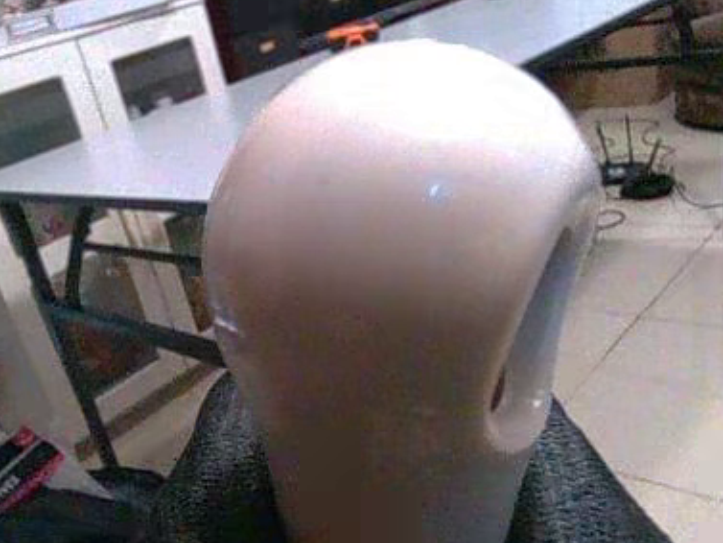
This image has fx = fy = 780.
please estimate depth for the point at column 104, row 100
Tell me briefly. Answer: Approximately 156.7 centimeters.
The point at column 641, row 526 is how far from the camera? Tell me briefly. Answer: Depth: 6.8 centimeters.
What depth would a depth sensor at the camera report for the point at column 209, row 428? Tell me briefly. Answer: Close to 7.1 centimeters.
